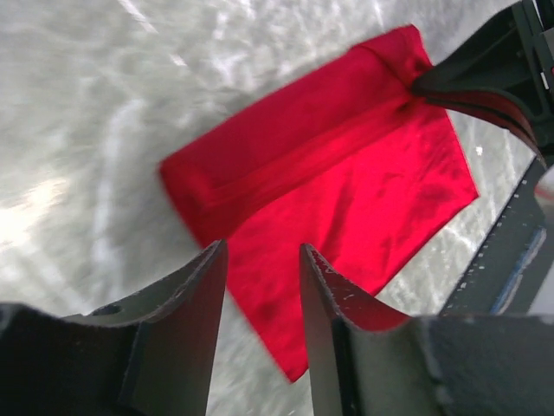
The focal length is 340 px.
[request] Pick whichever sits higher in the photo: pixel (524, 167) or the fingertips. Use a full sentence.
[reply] In the photo, pixel (524, 167) appears higher than the fingertips.
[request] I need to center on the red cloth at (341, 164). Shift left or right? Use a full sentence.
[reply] Compared with the jaws, the red cloth at (341, 164) is off to the right.
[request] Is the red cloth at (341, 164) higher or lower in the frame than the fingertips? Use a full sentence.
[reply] In the frame, the red cloth at (341, 164) appears higher than the fingertips.
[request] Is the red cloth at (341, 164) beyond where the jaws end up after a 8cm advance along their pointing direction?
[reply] yes
